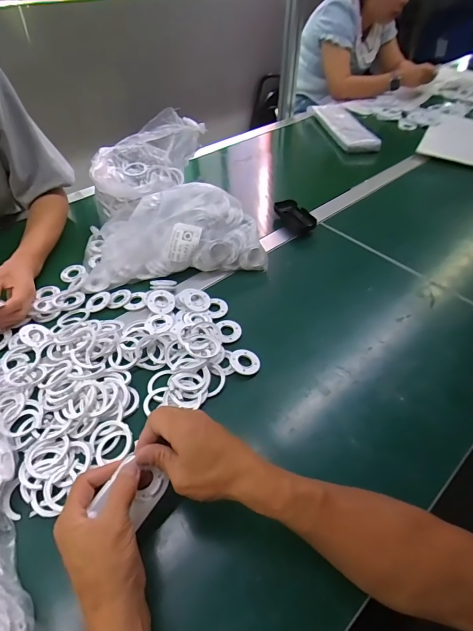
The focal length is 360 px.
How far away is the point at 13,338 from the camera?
0.554m

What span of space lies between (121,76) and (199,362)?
6.801 ft

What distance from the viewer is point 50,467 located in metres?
0.417

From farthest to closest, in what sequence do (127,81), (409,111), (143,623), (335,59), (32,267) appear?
(127,81) > (335,59) > (409,111) > (32,267) > (143,623)

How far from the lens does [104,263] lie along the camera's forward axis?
24.88 inches

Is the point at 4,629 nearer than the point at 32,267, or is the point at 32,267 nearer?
the point at 4,629

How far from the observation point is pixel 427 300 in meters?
0.622

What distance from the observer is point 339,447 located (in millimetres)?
451

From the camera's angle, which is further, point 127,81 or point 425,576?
point 127,81

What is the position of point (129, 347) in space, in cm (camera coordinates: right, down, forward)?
(-15.5, 4.7, 52.7)

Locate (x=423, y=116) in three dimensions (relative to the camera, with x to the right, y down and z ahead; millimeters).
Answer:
(610, -651, 1184)

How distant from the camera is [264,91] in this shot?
81.90 inches

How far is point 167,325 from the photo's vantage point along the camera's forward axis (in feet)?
1.834

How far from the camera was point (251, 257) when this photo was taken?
662 millimetres

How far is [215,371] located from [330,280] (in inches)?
11.28

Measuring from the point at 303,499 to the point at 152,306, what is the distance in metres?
0.377

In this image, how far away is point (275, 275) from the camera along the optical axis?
0.671 meters

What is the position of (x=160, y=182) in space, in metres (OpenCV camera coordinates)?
(-0.150, -0.264, 0.721)

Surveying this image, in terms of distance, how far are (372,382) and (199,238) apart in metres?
0.357

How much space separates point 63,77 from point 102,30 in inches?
12.25

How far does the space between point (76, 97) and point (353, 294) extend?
6.892ft

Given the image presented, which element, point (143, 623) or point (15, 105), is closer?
point (143, 623)

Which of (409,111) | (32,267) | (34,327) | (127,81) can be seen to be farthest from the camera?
(127,81)
